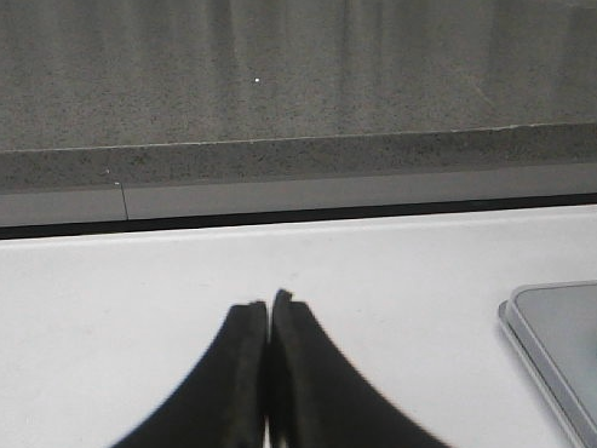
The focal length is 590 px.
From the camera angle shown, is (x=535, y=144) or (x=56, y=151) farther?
(x=535, y=144)

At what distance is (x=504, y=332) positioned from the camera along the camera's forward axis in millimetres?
480

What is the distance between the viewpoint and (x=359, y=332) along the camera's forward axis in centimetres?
47.7

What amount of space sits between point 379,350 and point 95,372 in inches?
8.42

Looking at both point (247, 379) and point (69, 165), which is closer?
point (247, 379)

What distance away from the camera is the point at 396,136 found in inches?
22.12

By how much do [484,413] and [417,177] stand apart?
255mm

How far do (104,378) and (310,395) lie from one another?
38.8 cm

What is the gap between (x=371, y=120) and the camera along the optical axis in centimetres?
58.7

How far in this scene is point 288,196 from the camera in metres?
0.595

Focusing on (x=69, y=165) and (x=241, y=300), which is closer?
(x=241, y=300)

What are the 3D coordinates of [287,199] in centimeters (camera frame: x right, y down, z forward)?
(-1.1, -2.5, 59.7)

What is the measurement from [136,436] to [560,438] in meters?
0.393

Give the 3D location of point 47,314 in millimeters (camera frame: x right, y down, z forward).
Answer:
(-209, 75, 489)

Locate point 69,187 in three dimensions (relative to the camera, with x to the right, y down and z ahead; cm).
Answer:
(-21.7, -3.5, 55.4)

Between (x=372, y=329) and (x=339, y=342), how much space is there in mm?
30

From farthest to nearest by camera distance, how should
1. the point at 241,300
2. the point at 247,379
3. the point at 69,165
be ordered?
the point at 69,165 → the point at 241,300 → the point at 247,379

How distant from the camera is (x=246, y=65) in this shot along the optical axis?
2.366 feet

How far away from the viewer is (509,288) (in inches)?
20.64

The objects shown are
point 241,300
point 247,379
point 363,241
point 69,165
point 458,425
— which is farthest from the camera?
point 363,241

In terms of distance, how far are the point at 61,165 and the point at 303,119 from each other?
0.235 meters

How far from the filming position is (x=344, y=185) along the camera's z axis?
23.45 inches

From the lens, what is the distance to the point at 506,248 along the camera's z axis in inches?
22.54
